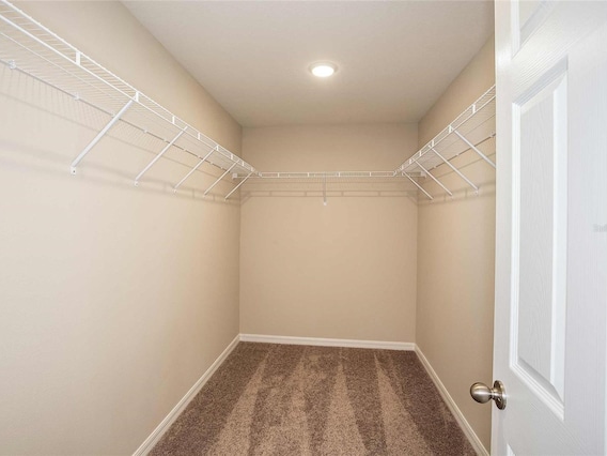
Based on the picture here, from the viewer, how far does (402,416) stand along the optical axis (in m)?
2.31

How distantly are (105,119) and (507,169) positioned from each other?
1.59 metres

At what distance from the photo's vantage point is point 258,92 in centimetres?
271

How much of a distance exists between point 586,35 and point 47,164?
1.53m

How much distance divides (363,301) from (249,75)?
2.45m

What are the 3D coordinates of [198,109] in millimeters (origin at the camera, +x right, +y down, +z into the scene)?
(-786, -880, 2496)

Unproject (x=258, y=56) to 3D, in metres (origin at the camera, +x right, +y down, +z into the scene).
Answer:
(-0.29, -1.07, 2.11)

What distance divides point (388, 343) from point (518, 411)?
2977 millimetres

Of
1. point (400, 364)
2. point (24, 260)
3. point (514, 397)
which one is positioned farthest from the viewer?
point (400, 364)

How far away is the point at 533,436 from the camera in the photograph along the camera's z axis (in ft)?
2.27

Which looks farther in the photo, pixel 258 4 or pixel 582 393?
pixel 258 4

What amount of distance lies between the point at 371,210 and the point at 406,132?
0.87 m

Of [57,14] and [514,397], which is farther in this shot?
[57,14]

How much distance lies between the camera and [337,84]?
8.37 ft

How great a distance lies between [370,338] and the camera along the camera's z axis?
3617 mm

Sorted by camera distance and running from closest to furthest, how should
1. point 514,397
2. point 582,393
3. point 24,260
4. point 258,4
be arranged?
point 582,393, point 514,397, point 24,260, point 258,4

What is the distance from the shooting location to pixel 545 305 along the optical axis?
66cm

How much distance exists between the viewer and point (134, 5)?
162cm

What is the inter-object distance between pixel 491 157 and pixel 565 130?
4.73ft

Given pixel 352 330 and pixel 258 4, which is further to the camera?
pixel 352 330

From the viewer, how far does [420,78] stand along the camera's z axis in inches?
97.5

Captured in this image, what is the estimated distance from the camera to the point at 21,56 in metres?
1.11

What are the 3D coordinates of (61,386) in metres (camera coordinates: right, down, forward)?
(-0.95, 0.62, 1.29)
